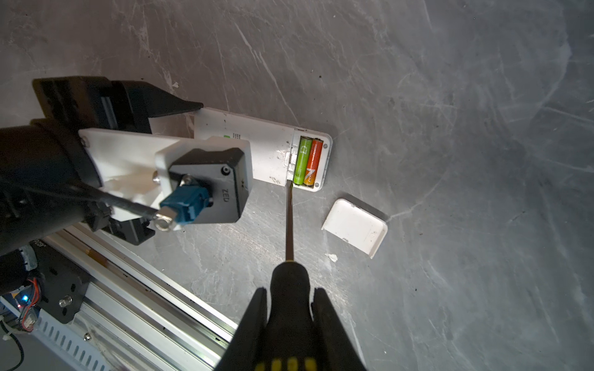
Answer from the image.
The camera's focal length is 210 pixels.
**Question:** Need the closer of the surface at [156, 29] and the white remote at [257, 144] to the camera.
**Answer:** the white remote at [257, 144]

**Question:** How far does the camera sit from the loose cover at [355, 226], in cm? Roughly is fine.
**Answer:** 21 centimetres

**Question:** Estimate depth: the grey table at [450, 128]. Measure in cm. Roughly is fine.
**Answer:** 19 centimetres

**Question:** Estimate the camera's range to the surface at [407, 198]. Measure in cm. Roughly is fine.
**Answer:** 20 centimetres

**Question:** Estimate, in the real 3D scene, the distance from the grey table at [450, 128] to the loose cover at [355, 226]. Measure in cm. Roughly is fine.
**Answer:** 12 centimetres

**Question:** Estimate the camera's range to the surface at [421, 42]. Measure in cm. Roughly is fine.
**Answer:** 20 centimetres

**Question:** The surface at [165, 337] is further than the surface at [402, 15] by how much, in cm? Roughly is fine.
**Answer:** 6 centimetres

